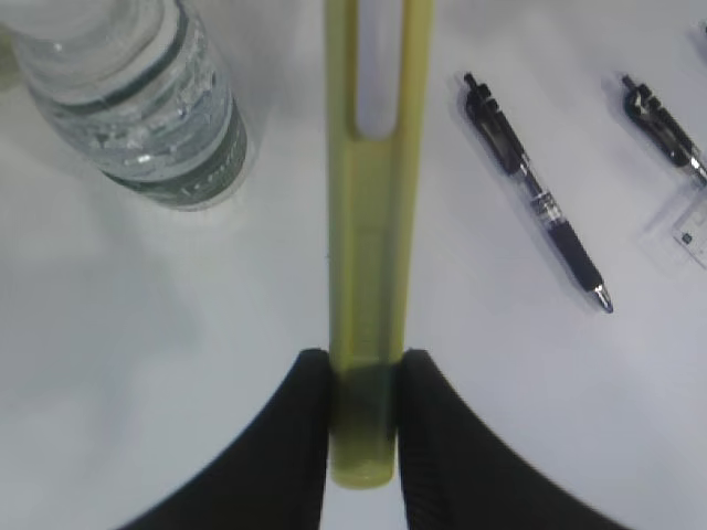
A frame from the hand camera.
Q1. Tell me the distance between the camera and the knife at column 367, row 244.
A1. 9.6 cm

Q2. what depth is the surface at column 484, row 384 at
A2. 28.7 cm

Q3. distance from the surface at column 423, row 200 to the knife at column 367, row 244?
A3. 20.1 cm

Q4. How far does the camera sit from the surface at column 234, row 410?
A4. 27.6 cm

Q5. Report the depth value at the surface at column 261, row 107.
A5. 28.8 cm

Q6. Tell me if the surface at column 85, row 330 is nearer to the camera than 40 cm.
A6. Yep

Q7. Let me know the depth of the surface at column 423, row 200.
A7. 29.2 cm

